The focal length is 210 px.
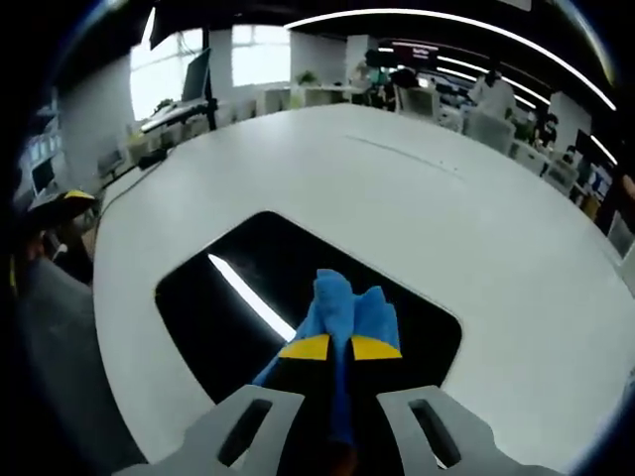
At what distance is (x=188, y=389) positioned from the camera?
0.307ft

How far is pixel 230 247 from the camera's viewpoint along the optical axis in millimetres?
183

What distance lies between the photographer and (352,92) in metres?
3.130

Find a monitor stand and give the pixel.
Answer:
(210, 105)

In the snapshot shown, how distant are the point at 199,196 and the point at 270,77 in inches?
216.06

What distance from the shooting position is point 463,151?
0.489 metres

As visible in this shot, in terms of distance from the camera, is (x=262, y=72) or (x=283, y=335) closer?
(x=283, y=335)

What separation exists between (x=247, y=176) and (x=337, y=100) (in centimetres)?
425.7

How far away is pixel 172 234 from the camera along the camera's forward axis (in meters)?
0.203

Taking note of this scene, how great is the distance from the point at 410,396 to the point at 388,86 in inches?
170.89

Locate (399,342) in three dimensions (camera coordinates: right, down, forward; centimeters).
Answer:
(4.8, 6.7, 12.3)

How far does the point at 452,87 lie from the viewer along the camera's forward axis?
3886 millimetres

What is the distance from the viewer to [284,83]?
13.565 ft

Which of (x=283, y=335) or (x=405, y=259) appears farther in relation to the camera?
(x=405, y=259)

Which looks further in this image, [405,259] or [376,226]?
[376,226]

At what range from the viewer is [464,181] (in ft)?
1.057

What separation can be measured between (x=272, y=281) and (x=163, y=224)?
19.2 cm

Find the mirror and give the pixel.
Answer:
(227, 317)

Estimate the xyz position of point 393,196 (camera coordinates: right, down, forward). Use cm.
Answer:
(8.6, -6.0, 26.2)
